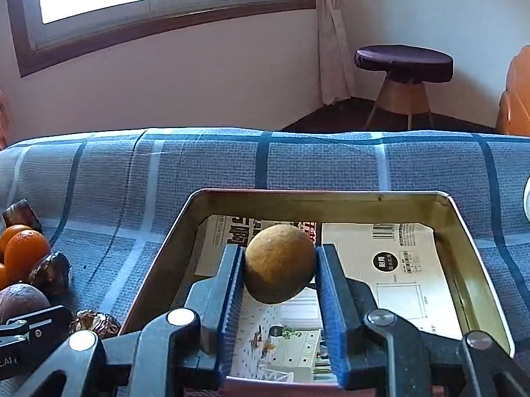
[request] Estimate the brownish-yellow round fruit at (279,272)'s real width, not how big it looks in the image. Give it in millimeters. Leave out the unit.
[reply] 25
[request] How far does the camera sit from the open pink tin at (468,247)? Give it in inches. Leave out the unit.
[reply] 7.3
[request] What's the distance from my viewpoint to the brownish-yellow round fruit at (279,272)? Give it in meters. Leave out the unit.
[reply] 0.107
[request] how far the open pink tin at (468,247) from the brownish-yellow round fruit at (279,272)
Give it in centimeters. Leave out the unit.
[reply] 14.9
